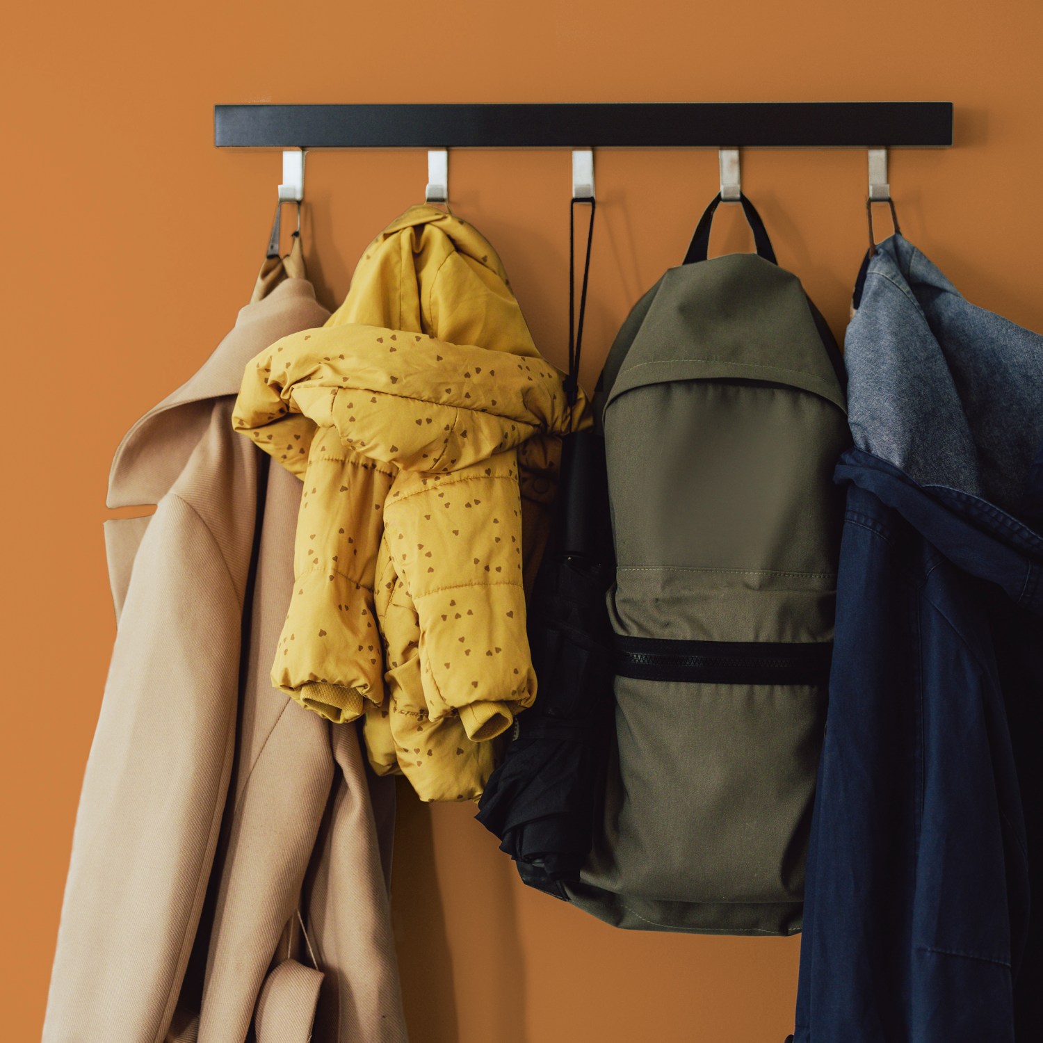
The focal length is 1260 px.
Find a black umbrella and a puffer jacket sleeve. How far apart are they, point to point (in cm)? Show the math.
Black umbrella: pixel (565, 685), depth ≈ 86.7 cm
Puffer jacket sleeve: pixel (465, 589), depth ≈ 84.4 cm
Gap across the image ≈ 9.6 cm
Depth gap = 86.7 - 84.4 = 2.3 cm
Total distance = √(gap across the image² + depth gap²) = √(9.6² + 2.3²) = 9.9 cm
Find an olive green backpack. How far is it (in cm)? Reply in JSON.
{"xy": [715, 592], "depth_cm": 85.1}
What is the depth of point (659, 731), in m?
0.848
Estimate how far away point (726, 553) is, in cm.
85.5
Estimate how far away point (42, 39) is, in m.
1.038
